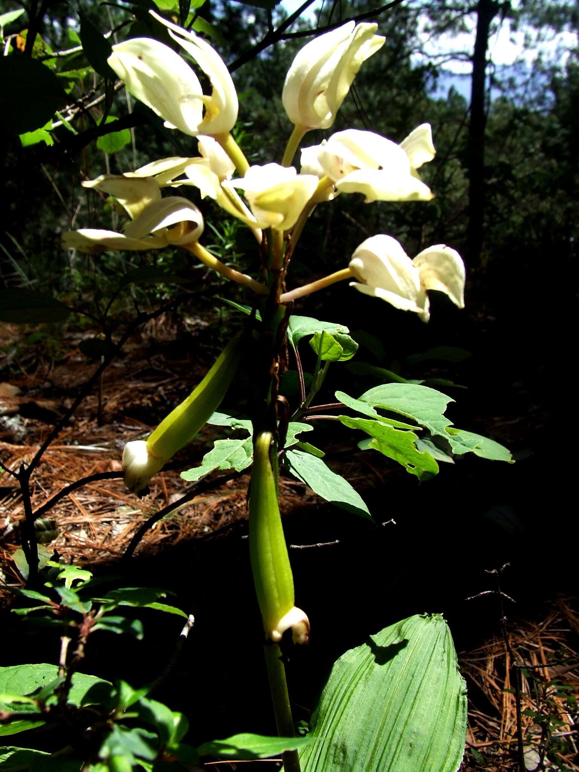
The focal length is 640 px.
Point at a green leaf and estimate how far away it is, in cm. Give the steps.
Location: (418, 410)
Edges: (338, 397), (477, 442)
Size in the image = √((477 − 338)² + (442 − 397)²) = 146 px
True size ≈ 4.2 cm
Distance = focal length × true size / size in the image = 640 × 4.2 / 146 = 18.4 cm
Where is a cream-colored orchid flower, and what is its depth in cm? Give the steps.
Location: (143, 228)
Edges: (62, 247), (201, 216)
Size in the image = √((201 − 62)² + (247 − 216)²) = 142 px
True size ≈ 3.0 cm
Distance = focal length × true size / size in the image = 640 × 3.0 / 142 = 13.5 cm
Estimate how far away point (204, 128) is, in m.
0.148
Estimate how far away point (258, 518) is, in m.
0.146
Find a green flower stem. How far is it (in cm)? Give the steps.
Location: (224, 268)
Edges: (184, 244), (267, 293)
Size in the image = √((267 − 184)² + (293 − 244)²) = 96 px
True size ≈ 2.2 cm
Distance = focal length × true size / size in the image = 640 × 2.2 / 96 = 14.7 cm
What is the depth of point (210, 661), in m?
0.241
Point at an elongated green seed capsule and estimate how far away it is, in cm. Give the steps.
Location: (271, 552)
Edges: (255, 436), (280, 638)
Size in the image = √((280 − 255)² + (638 − 436)²) = 204 px
True size ≈ 4.6 cm
Distance = focal length × true size / size in the image = 640 × 4.6 / 204 = 14.4 cm
